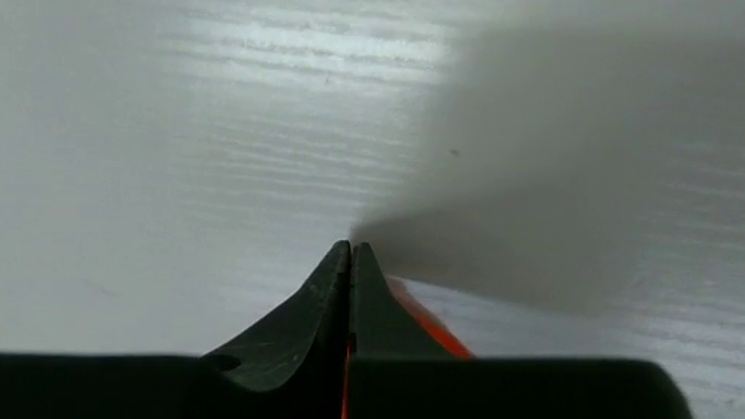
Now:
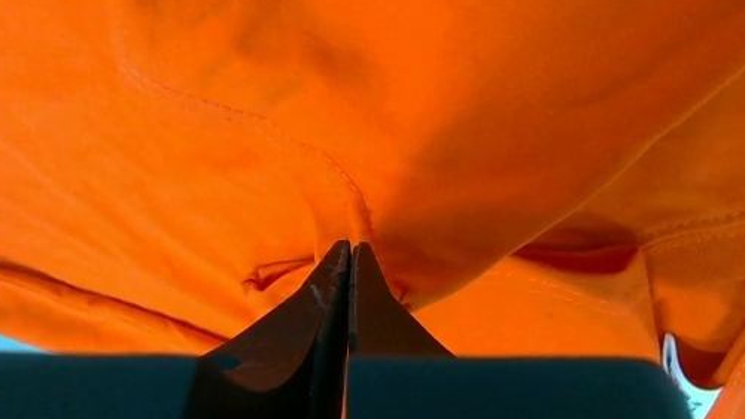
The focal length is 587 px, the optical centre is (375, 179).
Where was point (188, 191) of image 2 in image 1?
out of view
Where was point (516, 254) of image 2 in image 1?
out of view
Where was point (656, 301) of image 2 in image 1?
out of view
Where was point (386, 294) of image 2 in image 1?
on the gripper
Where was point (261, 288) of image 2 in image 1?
out of view
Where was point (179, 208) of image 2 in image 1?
out of view
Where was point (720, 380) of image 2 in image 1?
out of view
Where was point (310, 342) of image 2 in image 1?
on the gripper
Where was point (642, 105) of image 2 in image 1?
out of view
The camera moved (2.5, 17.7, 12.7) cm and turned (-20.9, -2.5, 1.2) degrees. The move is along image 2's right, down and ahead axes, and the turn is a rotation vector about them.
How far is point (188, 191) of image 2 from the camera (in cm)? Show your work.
In image 1: out of view, so can't triangulate
Depth by eye: about 20.5 cm
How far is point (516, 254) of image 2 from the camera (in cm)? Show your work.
In image 1: out of view, so can't triangulate
Depth by eye: about 16.9 cm
